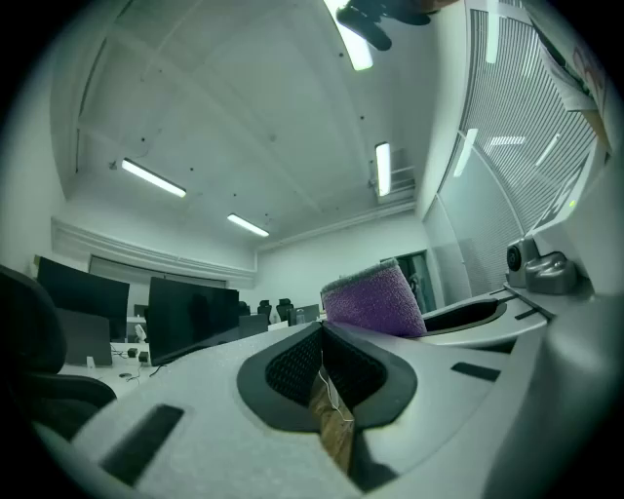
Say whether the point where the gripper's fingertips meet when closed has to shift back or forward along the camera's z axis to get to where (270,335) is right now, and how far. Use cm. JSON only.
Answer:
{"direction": "back", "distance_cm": 2.8}

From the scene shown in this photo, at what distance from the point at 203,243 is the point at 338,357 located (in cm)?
434.4

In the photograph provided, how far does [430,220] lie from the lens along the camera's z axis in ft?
8.493

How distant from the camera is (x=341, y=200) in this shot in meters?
3.727

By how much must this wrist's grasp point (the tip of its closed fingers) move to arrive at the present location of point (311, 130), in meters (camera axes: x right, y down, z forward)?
(-0.094, -2.004, 1.913)

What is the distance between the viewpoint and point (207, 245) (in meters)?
3.347

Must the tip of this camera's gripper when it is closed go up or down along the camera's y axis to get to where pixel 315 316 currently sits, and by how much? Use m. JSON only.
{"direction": "down", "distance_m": 0.938}

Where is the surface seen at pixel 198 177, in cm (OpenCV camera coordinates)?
(-238.8, -143.8, 232.6)

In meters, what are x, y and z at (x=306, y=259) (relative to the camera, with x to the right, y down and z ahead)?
(-0.281, 0.303, 4.076)

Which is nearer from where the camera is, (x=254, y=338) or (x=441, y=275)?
(x=254, y=338)

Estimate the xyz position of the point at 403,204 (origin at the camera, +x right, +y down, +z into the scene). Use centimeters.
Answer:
(207.0, -107.5, 315.4)

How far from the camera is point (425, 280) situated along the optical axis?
306.5 centimetres

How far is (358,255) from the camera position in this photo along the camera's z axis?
3598mm

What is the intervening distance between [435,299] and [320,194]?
12.401 feet

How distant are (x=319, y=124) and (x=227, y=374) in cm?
280.1

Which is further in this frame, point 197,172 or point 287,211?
point 287,211

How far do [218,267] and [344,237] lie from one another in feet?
11.324

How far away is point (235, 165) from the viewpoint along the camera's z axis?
2.344 metres

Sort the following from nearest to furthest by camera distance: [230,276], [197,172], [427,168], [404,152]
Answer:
[427,168] < [197,172] < [404,152] < [230,276]

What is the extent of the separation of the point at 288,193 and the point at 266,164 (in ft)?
2.943

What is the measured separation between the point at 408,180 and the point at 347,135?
173.2 centimetres

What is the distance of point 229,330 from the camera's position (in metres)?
0.791

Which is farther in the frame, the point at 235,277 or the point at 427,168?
the point at 235,277

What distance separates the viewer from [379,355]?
0.056 meters

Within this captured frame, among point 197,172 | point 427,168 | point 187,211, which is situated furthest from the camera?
point 187,211

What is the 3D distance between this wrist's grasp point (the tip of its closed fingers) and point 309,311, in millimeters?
2014

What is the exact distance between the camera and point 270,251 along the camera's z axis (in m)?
4.616
